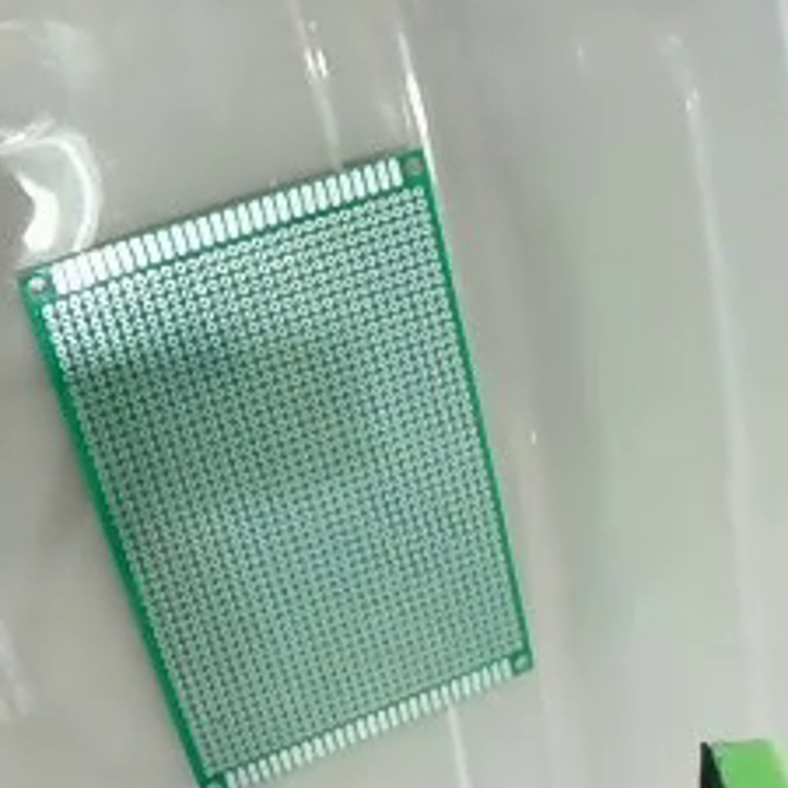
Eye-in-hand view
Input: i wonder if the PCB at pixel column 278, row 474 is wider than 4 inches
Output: No.
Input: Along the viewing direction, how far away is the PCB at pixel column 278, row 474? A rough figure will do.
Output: 0.25 meters.
